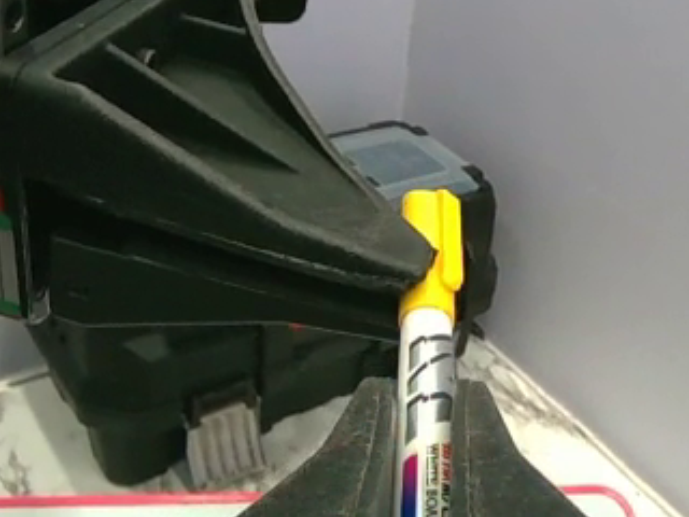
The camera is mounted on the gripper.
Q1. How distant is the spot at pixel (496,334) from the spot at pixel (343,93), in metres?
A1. about 0.31 m

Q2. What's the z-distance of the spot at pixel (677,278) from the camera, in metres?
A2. about 0.69 m

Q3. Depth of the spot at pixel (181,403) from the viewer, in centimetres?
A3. about 70 cm

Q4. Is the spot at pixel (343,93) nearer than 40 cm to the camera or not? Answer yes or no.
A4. no

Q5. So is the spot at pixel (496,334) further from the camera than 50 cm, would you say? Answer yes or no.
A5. yes

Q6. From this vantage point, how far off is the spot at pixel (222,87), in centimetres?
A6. about 20 cm

